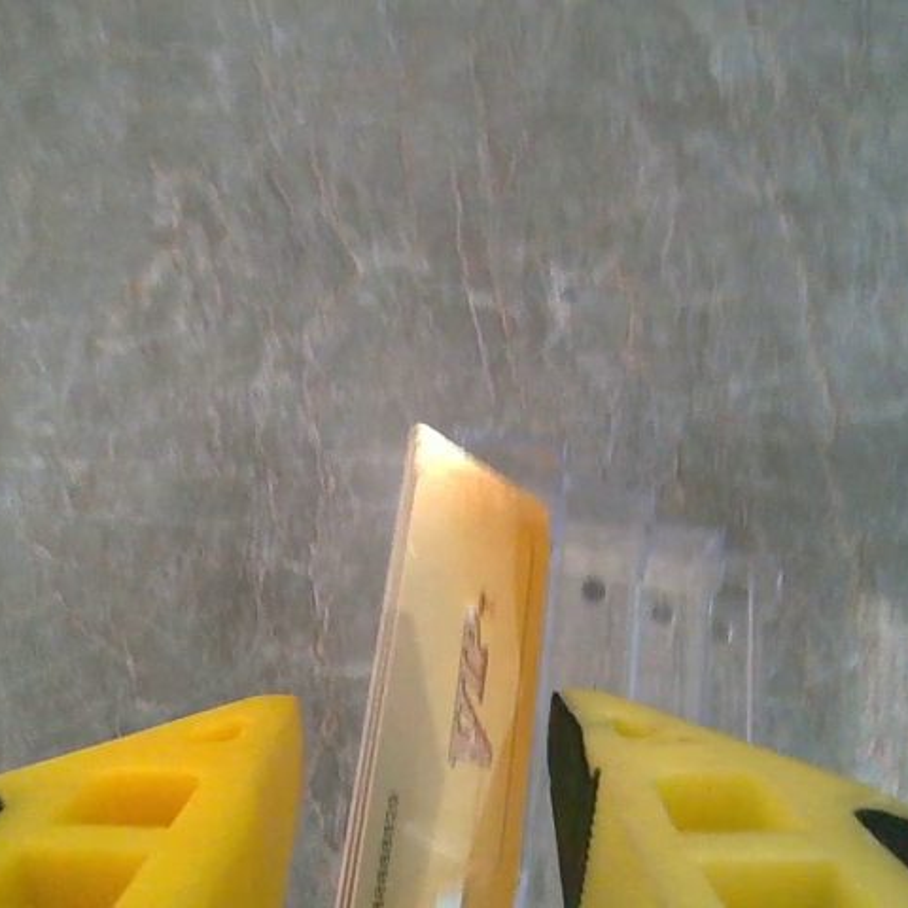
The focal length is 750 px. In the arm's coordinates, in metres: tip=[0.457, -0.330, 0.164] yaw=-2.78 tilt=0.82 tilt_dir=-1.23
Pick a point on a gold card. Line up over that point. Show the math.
Gold card: pixel (453, 568)
Spot straight below the gripper: (415, 733)
Gap right in the picture ≈ 0.008 m
Gap up in the picture ≈ 0.029 m
Picture right, in the arm's axes = (cos(yaw), sin(yaw)) = (cos(-2.78), sin(-2.78)) = (-0.935, -0.354)
Picture up, in the arm's axes = (-sin(yaw), cos(yaw)) = (0.354, -0.935)
Move = gap right × picture right + gap up × picture up = 0.008 × (-0.935, -0.354) + 0.029 × (0.354, -0.935) = (0.003, -0.030) m
Goal = tip + move = (0.457, -0.330) + (0.003, -0.030) = (0.460, -0.360) m
Length of the move = √(0.003² + (-0.030)²) = 0.030 m
Lined up already (within 0.02 m)? 0.030 ≥ 0.02, so no
